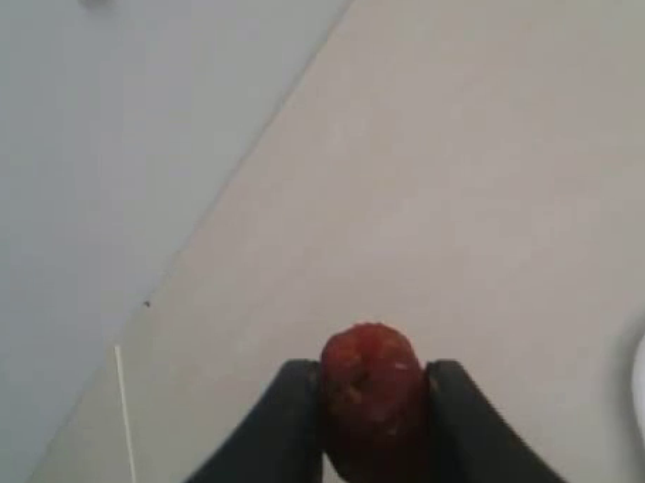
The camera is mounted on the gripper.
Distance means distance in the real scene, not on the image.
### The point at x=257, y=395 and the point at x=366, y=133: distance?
20.8 centimetres.

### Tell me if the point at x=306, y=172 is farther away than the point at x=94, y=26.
Yes.

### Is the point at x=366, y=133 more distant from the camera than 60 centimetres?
No.

